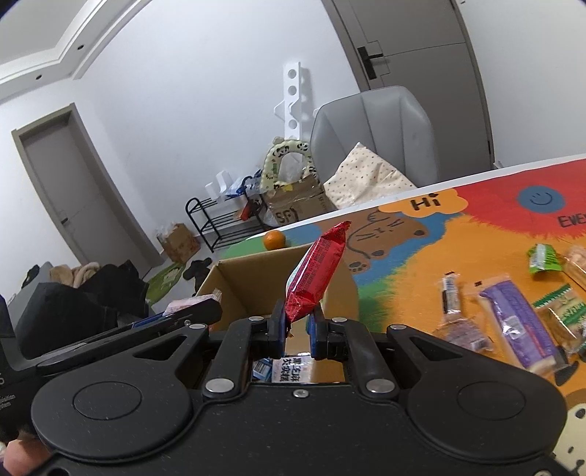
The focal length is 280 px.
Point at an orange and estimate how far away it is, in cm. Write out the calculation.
Position in the image: (273, 240)
Edge pixels: (262, 241), (285, 238)
Size in pixels = sqrt((285 - 262)^2 + (241 - 238)^2) = 23 px
True size ≈ 4.3 cm
Distance = focal length * true size / size in pixels = 280 * 4.3 / 23 = 52.3 cm
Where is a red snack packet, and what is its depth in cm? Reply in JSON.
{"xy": [308, 281], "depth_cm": 12.8}
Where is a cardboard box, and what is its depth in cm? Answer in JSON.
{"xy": [300, 200], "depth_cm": 179.4}
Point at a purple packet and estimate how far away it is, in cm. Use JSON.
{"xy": [519, 324], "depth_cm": 18.1}
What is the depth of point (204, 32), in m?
1.475
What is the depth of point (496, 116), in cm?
133.7
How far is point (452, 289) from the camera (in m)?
0.264
